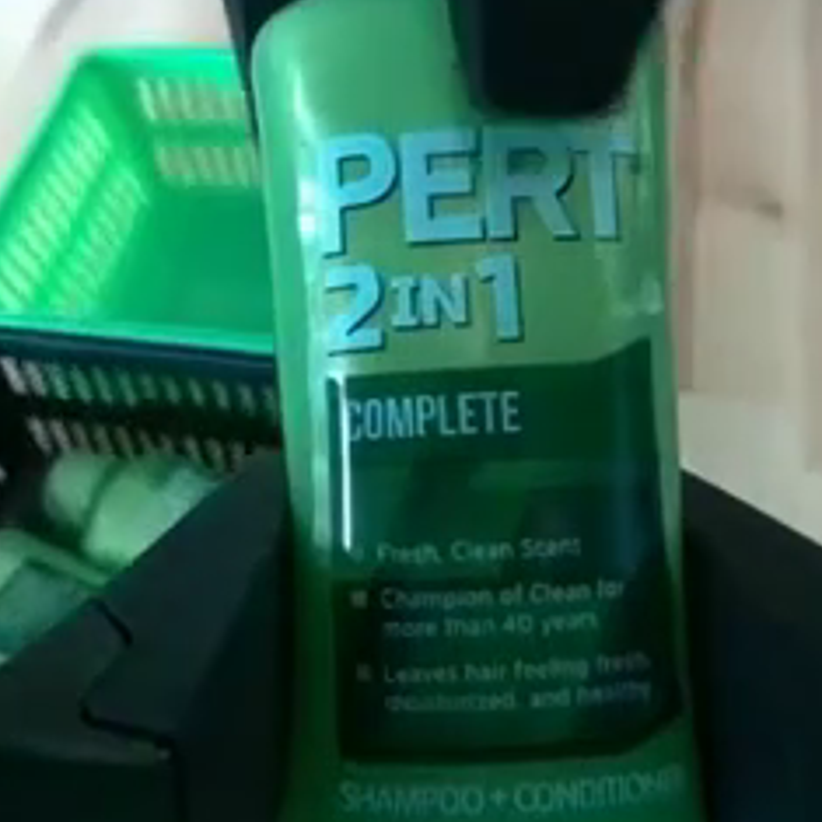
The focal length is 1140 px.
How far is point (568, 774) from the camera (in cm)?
8.1
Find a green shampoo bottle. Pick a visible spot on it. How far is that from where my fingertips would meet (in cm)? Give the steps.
Where the fingertips would meet: pixel (471, 509), depth ≈ 11.0 cm
Green shampoo bottle: pixel (491, 774), depth ≈ 8.1 cm
Ahead = object depth - fingertip depth = 8.1 - 11.0 = -2.9 cm
Right of the fingertips ≈ -0.1 cm
Down from the fingertips ≈ 1.4 cm
Total distance = sqrt(ahead^2 + right^2 + down^2) = sqrt((-2.9)^2 + (-0.1)^2 + 1.4^2) = 3.2 cm
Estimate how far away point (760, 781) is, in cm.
7.7
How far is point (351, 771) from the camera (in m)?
0.083
